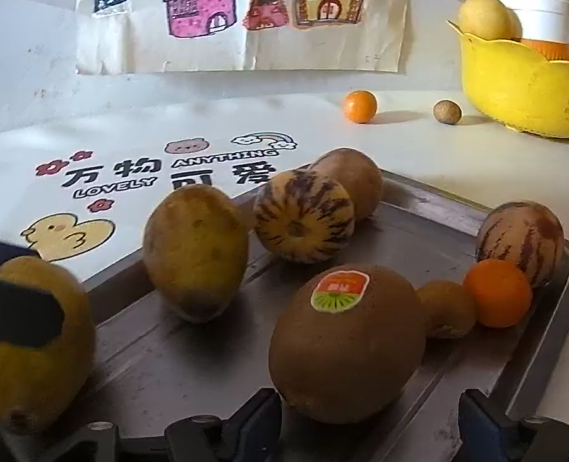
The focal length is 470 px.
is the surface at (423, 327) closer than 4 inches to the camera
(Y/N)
N.

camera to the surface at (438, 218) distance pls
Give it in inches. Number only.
11.7

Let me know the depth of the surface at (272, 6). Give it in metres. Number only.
0.481

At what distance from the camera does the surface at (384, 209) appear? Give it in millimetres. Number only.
311

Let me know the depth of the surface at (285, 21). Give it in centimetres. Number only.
49.2

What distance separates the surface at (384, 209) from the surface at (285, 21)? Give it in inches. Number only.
11.5

